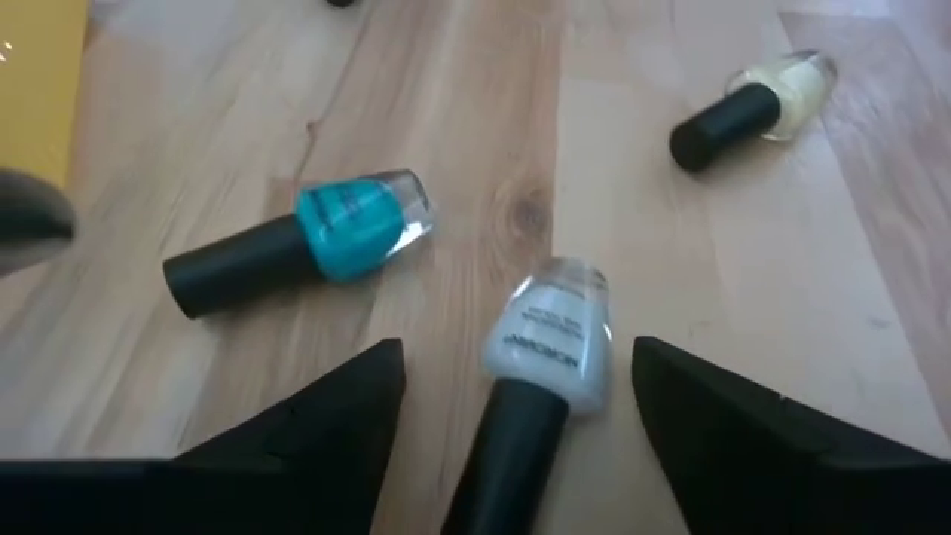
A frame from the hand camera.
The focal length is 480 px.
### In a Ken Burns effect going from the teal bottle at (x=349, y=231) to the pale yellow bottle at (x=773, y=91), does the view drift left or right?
right

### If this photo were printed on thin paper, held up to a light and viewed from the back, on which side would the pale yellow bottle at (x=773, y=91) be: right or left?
left

